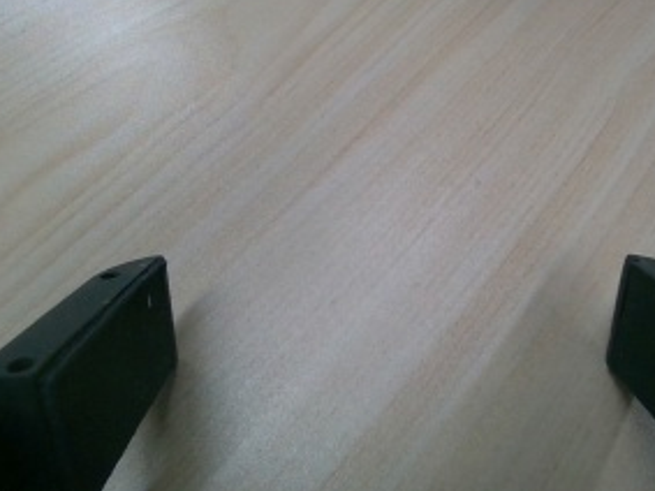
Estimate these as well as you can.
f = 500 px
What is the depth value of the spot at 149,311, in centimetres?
The depth is 8.0 cm.

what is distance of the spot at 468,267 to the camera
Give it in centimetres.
Approximately 11.2 cm.

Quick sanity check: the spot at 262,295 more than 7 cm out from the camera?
Yes

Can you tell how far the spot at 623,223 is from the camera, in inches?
The camera is 4.5 in from the spot at 623,223.

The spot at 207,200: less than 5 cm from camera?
No

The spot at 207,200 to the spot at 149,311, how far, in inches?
Around 1.9 in, point to point.

